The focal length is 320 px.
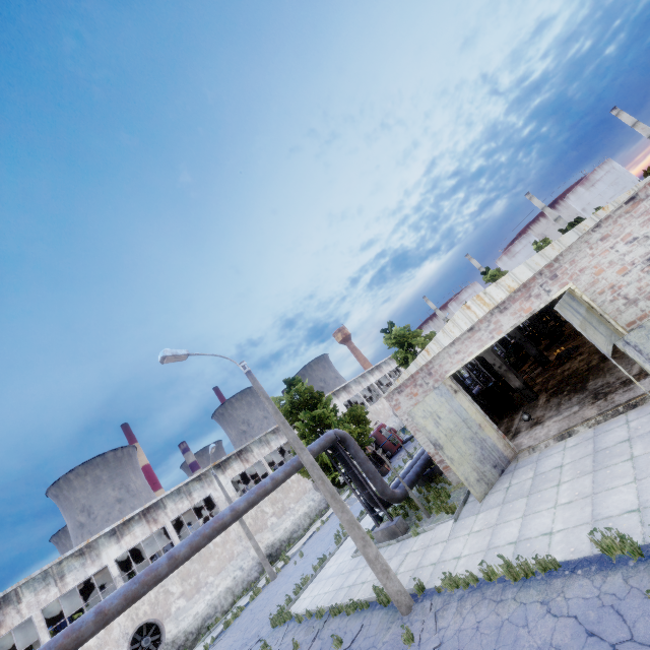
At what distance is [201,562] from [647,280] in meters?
32.0

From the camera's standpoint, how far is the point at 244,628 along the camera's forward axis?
1844cm

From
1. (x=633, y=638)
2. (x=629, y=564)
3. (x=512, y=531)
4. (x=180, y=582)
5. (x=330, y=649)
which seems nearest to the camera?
(x=633, y=638)

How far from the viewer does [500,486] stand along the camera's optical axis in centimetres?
1177

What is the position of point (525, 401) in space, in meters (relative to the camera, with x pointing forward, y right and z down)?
(18.06, 11.15, 4.26)

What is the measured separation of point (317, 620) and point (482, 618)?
854cm

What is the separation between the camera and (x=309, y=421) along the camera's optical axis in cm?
1714

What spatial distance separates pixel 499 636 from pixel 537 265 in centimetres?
997

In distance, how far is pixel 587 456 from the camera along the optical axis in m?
9.62

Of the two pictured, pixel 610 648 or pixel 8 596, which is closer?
pixel 610 648

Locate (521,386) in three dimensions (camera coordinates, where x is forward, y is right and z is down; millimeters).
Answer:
(17266, 10440, 3264)

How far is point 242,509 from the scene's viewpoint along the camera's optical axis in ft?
37.8

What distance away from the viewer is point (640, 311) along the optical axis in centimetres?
971

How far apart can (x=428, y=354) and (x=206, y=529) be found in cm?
1049

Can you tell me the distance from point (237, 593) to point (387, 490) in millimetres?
19542

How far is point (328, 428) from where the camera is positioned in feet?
58.2

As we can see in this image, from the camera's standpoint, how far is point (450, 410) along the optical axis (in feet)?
42.9

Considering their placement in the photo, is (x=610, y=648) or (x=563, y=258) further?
(x=563, y=258)

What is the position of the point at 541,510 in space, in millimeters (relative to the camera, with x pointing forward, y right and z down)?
(8930, 5958, 5093)

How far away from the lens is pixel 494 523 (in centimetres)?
1000

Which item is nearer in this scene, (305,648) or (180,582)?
(305,648)

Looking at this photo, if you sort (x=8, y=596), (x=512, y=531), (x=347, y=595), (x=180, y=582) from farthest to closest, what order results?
(x=180, y=582) > (x=8, y=596) > (x=347, y=595) > (x=512, y=531)

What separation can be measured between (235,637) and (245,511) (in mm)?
12815
